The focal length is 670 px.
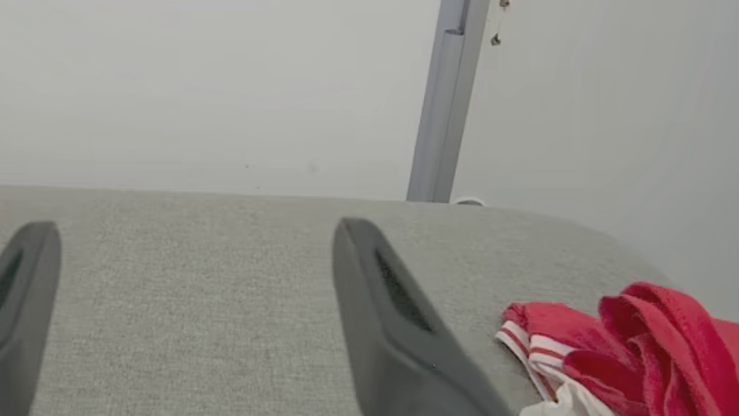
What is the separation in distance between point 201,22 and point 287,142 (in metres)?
0.156

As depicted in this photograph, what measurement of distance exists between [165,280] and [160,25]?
12.79 inches

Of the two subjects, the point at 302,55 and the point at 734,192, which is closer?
the point at 302,55

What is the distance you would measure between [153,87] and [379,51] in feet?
0.749

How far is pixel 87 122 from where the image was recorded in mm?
631

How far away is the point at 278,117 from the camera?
2.257 ft

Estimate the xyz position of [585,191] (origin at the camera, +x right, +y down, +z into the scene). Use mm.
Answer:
(238, -24, 865)

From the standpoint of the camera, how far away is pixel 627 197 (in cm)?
88.1

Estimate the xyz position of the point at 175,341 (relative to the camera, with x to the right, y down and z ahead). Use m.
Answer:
(-0.096, 0.068, 0.337)

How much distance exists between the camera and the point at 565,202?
86.5 cm

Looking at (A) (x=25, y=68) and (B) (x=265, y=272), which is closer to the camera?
(B) (x=265, y=272)

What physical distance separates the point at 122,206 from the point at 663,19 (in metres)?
0.605

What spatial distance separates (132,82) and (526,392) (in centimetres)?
44.8

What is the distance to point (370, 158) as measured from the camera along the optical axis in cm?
73.8

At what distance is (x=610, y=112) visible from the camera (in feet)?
2.694

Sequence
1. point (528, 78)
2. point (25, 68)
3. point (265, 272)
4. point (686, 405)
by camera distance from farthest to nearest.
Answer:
point (528, 78) > point (25, 68) > point (265, 272) > point (686, 405)

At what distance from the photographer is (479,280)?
457mm

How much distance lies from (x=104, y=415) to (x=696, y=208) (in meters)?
0.791

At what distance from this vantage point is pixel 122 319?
0.340m

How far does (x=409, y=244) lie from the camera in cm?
48.5

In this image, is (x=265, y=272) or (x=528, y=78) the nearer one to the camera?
(x=265, y=272)

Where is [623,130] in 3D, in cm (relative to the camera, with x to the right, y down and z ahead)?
(27.2, -9.0, 83.7)

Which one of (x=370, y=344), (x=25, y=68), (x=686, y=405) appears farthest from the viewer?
(x=25, y=68)
